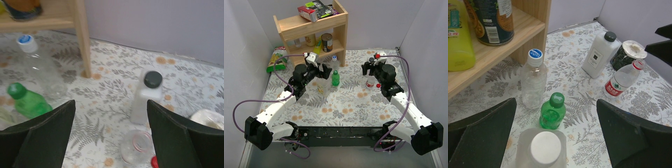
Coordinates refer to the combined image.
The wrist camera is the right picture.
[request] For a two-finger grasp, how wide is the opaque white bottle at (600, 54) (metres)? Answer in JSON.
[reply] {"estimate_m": 0.080}
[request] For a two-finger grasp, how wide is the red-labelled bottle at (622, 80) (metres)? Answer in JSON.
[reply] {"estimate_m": 0.060}
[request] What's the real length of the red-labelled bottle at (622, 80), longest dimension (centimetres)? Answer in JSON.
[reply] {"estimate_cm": 15.5}
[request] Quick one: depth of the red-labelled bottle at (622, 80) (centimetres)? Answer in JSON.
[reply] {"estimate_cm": 42.5}
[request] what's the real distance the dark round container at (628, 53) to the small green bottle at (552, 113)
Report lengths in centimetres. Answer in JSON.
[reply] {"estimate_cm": 39.0}
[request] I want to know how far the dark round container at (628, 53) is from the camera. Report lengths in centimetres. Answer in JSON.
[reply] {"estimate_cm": 51.1}
